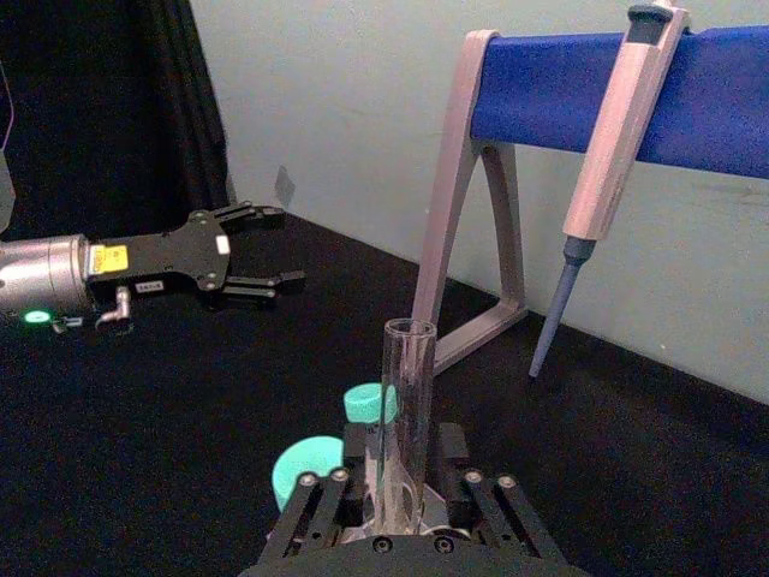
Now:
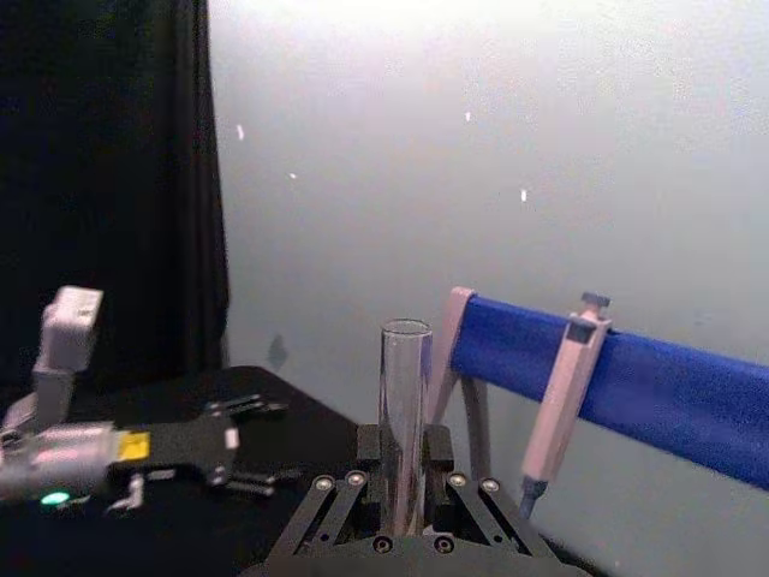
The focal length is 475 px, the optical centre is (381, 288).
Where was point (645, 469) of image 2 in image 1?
[708, 241]
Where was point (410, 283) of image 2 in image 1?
[417, 67]
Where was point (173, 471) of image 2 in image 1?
[161, 283]
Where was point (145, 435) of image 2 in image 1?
[123, 247]
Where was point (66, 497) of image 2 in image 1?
[47, 315]
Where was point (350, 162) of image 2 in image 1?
out of view
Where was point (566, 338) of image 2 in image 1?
[626, 42]
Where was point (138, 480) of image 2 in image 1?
[123, 292]
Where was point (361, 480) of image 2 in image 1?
on the gripper
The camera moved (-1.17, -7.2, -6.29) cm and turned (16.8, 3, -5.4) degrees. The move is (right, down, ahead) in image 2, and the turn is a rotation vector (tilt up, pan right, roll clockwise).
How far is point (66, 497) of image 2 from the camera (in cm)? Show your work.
Same point in image 1: (47, 315)
Lens distortion: small
Corrected for the turn = (47, 315) rotated by (-16.8, -3, 5.4) degrees = (-19, 428)
Parallax in x = -19 - 66 = -85 px
Pixels from centre = -19 - 381 = -400 px
Depth = (focal length * move right - pixels from centre * move ahead) / parallax = (475 * (-1.17) - (-400) * (-6.29)) / (-85) = (-555.75 - 2516) / (-85) = -3071.75 / (-85) = 36.1 cm
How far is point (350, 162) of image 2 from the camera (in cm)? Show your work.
Same point in image 1: out of view, so can't triangulate
Depth ≈ 68.3 cm
